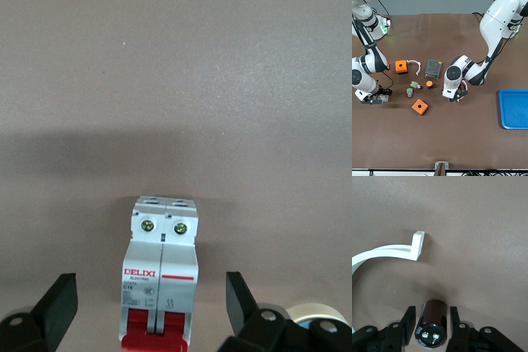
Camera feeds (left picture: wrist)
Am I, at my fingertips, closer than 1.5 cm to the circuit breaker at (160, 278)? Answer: no
